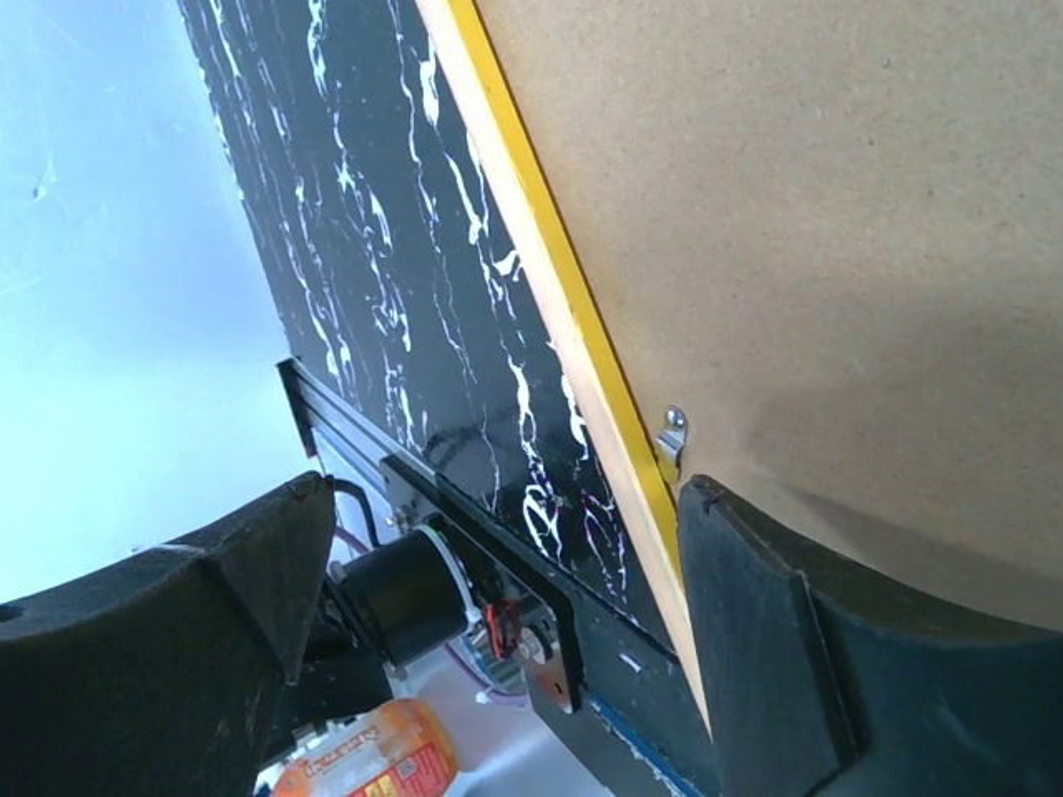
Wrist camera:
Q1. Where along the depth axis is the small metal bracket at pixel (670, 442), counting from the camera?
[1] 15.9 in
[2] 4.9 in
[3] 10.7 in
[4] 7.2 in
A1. 4

